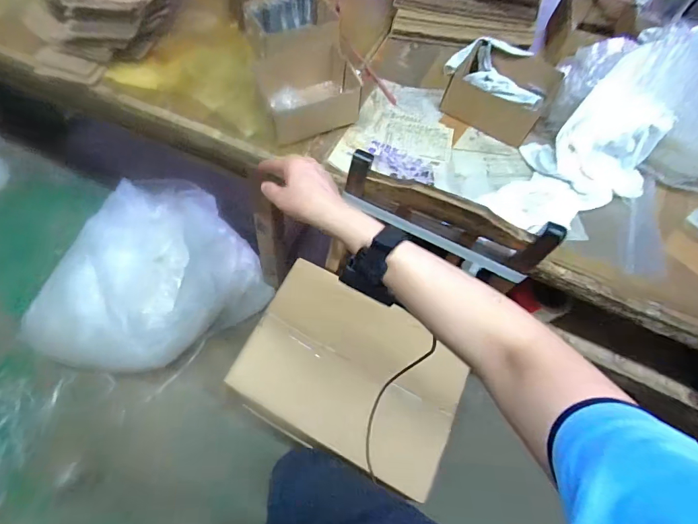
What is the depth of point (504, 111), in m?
0.818
